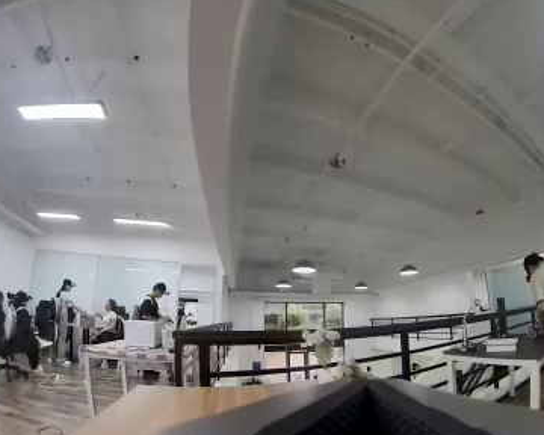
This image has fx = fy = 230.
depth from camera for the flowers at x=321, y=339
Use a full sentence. In this image, the depth of the flowers at x=321, y=339 is roughly 0.807 metres.
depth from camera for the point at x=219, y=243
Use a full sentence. In this image, the depth of the point at x=219, y=243 is roughly 3.544 metres.
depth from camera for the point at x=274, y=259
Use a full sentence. In this image, the depth of the point at x=274, y=259 is roughly 6.488 metres.
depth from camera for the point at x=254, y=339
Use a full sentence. In this image, the depth of the point at x=254, y=339 is roughly 1.185 metres.
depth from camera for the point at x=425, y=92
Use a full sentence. In this image, the depth of the point at x=425, y=92 is roughly 2.188 metres.
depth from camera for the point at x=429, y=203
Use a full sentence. In this image, the depth of the point at x=429, y=203 is roughly 4.237 metres.
